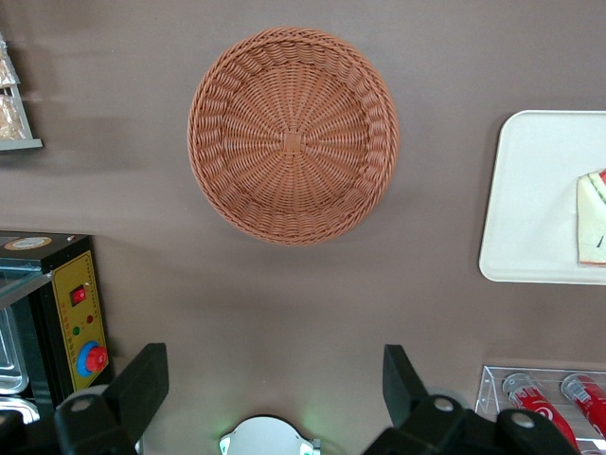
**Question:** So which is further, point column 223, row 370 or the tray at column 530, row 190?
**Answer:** Point column 223, row 370.

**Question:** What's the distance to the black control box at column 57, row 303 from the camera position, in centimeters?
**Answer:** 55.0 cm.

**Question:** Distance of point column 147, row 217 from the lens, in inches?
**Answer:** 24.2 in.

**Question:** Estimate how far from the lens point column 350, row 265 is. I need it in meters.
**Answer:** 0.616 m.

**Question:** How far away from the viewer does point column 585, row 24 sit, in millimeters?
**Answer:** 489 mm.

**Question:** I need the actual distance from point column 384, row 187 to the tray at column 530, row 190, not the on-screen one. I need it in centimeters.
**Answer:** 23.6 cm.

